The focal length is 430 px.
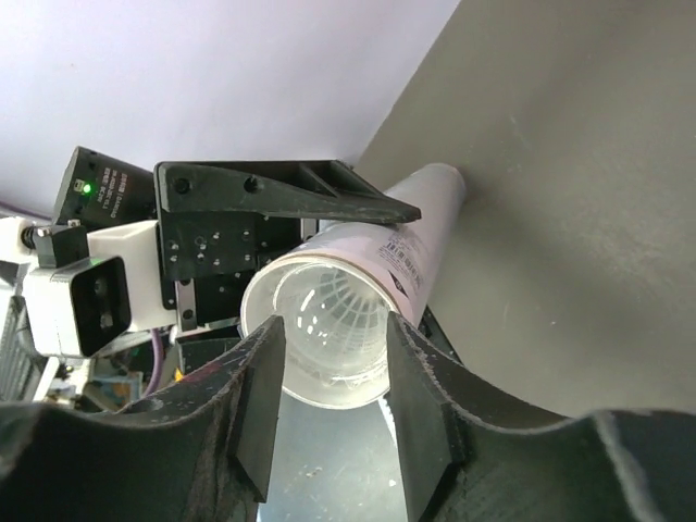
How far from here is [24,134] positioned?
1.971ft

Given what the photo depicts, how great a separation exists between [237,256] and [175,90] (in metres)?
0.49

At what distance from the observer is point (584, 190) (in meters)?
0.39

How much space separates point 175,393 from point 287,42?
64.4 centimetres

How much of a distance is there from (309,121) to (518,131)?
36.5cm

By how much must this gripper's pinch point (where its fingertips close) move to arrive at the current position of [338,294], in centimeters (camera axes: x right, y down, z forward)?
(0.0, -0.7, 3.5)

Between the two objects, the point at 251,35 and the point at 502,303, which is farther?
the point at 251,35

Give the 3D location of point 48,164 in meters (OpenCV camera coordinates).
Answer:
(-0.451, -0.150, 0.634)

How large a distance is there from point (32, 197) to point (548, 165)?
73.2 cm

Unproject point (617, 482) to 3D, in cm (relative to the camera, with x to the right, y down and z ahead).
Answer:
(2.0, 1.6, 3.1)

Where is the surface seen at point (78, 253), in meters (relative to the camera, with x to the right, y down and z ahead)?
(-0.127, -0.005, 0.200)

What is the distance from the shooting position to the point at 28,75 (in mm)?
556

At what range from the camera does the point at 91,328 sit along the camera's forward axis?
0.643 ft

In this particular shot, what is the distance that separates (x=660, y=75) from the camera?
0.36 m

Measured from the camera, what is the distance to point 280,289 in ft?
0.57

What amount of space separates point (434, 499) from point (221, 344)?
0.574 feet

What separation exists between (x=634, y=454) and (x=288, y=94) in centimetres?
70.8

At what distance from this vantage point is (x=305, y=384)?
173mm

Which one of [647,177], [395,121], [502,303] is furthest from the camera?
[395,121]

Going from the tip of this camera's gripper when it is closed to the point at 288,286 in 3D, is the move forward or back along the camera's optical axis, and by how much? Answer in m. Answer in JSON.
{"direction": "forward", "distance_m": 0.025}

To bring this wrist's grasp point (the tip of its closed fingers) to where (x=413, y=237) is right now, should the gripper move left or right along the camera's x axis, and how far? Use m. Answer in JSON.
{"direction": "right", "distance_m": 0.036}

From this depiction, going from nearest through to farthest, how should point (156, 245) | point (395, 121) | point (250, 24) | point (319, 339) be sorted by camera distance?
1. point (319, 339)
2. point (156, 245)
3. point (250, 24)
4. point (395, 121)

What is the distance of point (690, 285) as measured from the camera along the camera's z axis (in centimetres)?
30.8

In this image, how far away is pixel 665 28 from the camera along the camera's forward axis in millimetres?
364

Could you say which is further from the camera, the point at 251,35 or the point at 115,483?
the point at 251,35

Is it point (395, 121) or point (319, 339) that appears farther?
point (395, 121)

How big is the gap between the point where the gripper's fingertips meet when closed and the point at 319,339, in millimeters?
37
